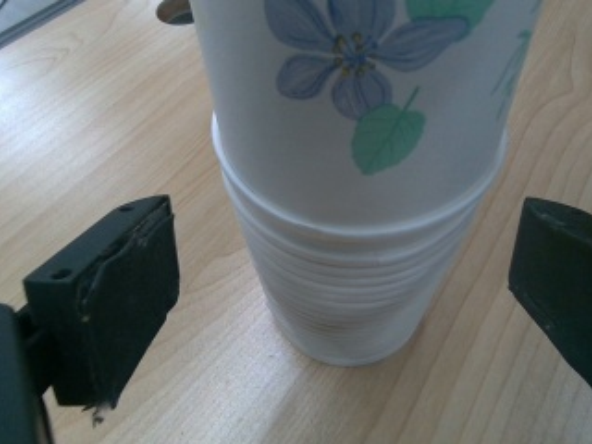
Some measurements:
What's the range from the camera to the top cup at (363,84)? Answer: I'd say 59 millimeters.
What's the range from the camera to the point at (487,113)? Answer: I'd say 70 millimeters.
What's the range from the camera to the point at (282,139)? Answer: I'd say 72 millimeters.
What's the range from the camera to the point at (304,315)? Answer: I'd say 130 millimeters.
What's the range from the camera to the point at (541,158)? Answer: I'd say 221 millimeters.
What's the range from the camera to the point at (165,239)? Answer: I'd say 95 millimeters.
